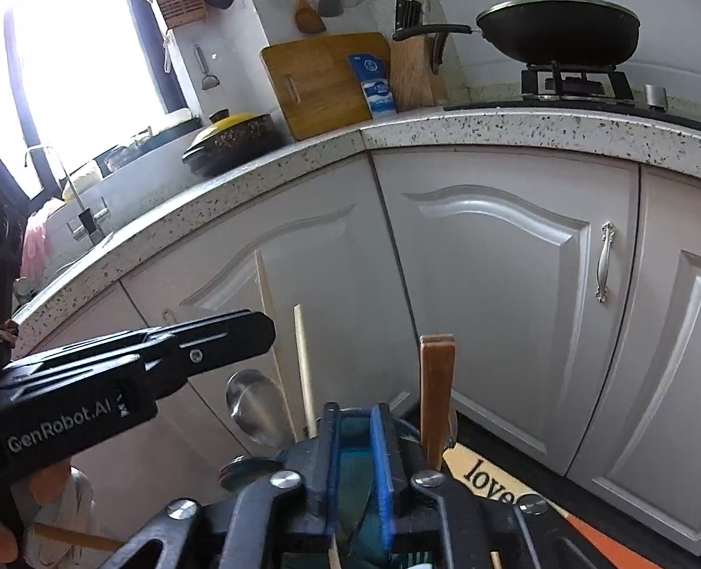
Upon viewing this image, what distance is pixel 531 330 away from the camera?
48.0cm

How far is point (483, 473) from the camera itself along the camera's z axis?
245 mm

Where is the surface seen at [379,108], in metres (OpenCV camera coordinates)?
(0.076, -0.475, 0.813)

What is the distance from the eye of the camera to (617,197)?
27.2cm

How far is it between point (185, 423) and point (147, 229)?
0.335m

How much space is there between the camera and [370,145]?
53.6 cm

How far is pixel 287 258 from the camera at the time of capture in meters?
0.547

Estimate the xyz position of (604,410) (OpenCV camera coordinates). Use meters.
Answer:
(0.415, 0.186, 0.400)

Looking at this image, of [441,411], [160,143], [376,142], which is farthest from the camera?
[160,143]

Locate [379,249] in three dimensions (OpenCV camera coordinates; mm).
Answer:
(58, -70, 661)

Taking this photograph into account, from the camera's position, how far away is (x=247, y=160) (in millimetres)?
752

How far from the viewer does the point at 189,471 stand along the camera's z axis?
51.7 centimetres

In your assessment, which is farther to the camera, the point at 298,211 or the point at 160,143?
the point at 160,143

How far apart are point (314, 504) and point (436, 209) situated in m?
0.517

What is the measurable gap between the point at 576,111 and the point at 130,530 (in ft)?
3.348

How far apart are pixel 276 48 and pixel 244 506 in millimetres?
912

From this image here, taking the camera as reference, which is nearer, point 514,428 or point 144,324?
point 144,324

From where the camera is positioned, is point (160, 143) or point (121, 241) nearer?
point (121, 241)

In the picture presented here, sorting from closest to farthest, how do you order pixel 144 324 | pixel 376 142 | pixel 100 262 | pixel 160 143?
pixel 100 262, pixel 144 324, pixel 376 142, pixel 160 143

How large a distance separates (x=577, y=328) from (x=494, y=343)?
190 millimetres

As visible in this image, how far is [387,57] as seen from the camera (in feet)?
2.679

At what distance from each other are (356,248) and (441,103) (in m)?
0.504

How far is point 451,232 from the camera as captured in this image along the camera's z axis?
1.739 feet
